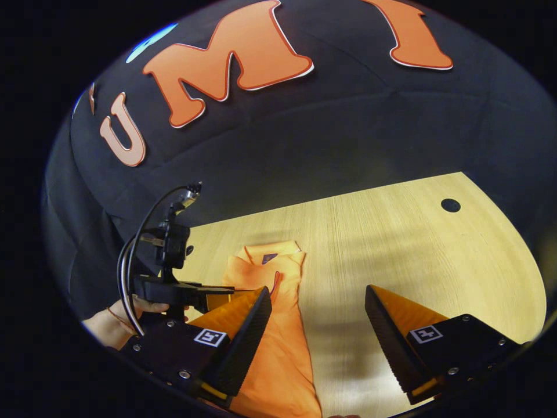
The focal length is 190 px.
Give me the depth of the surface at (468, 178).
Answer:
0.318m
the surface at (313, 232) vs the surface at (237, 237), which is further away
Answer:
the surface at (237, 237)
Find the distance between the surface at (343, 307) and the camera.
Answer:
0.262m
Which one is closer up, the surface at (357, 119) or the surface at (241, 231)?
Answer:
the surface at (357, 119)
